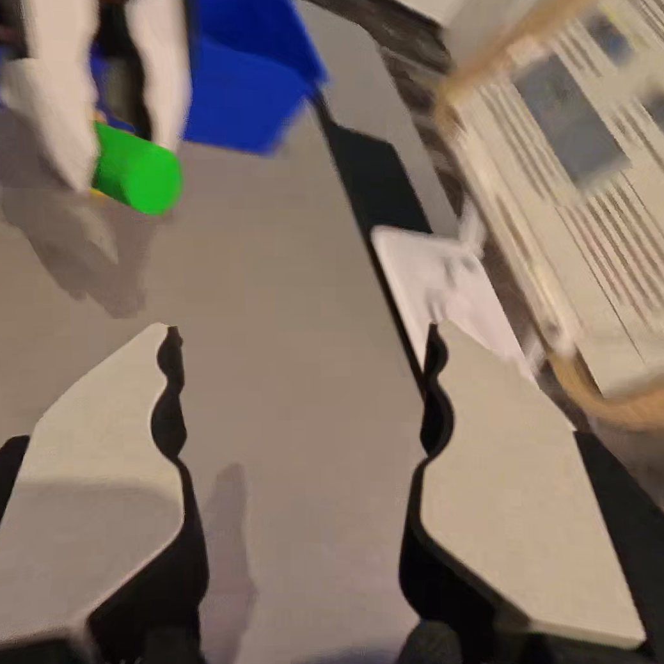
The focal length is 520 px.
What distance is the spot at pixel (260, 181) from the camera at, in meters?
approx. 0.510 meters

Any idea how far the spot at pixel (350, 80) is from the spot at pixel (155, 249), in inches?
approx. 18.1 inches

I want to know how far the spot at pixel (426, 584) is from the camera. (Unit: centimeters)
approx. 7.1 centimeters

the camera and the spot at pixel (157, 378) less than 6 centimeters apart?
no

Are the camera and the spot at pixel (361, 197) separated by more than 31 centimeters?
yes

